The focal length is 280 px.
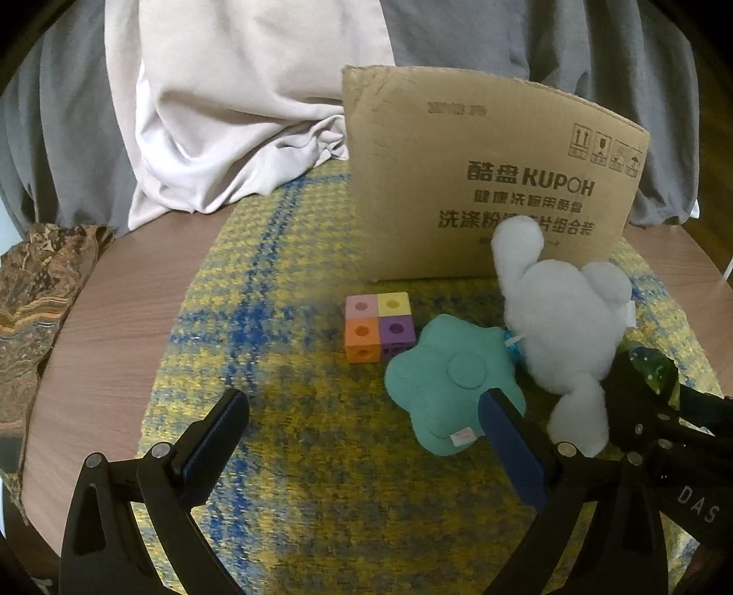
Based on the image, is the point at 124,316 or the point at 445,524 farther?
the point at 124,316

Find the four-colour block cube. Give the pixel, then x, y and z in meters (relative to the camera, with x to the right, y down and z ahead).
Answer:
[377, 330], at (0.008, 0.011, 0.162)

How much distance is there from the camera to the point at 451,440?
11.2 centimetres

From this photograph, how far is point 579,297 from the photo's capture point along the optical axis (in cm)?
11.6

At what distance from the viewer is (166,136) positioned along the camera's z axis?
0.842ft

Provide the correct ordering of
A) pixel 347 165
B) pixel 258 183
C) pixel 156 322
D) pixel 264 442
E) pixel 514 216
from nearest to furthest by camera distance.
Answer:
pixel 264 442 → pixel 514 216 → pixel 156 322 → pixel 258 183 → pixel 347 165

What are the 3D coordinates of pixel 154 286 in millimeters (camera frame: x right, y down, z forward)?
(-235, -27, 254)

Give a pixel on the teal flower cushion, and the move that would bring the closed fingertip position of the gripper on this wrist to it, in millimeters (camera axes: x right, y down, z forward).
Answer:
(451,398), offset (41, 7, -6)

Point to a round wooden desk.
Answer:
(114,321)

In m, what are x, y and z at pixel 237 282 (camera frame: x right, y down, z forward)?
(-0.111, -0.025, 0.232)

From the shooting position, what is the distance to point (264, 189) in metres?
0.36

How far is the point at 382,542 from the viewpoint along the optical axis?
99 mm

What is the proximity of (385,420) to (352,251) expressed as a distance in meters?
0.15

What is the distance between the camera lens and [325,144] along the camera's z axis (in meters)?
0.42

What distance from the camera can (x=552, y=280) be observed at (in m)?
0.13

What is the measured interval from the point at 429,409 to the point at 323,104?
455 mm

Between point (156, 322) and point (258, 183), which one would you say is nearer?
point (156, 322)

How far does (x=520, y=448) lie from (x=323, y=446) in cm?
9.9

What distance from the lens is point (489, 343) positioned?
0.467 ft

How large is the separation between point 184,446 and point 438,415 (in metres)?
0.10
